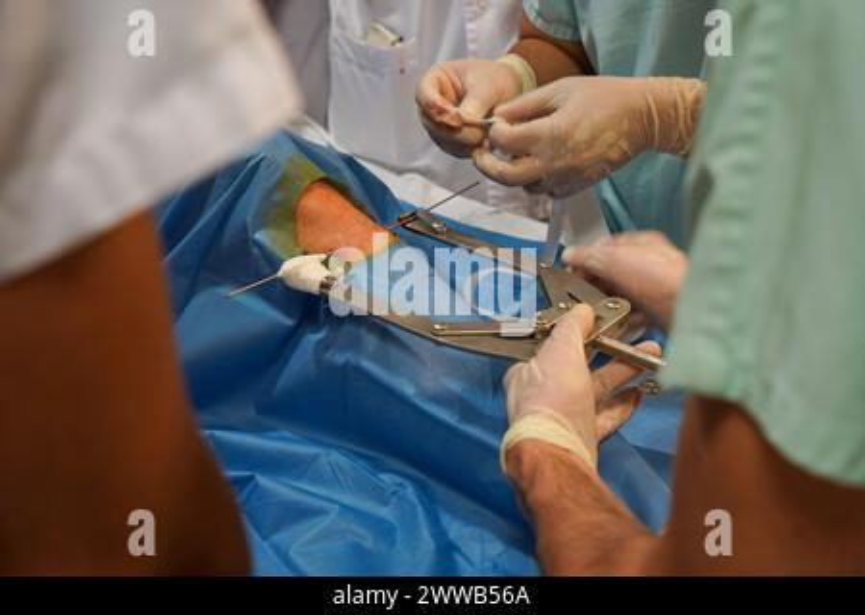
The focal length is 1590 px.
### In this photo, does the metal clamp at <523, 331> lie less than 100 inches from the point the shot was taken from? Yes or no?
yes

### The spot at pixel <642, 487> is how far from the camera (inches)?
41.2 inches

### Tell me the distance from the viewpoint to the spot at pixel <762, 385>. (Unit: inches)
29.1 inches

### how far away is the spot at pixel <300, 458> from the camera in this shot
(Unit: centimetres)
107.6 centimetres

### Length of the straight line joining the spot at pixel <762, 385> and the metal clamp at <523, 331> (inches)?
15.8 inches

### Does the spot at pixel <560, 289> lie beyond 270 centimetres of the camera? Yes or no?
no

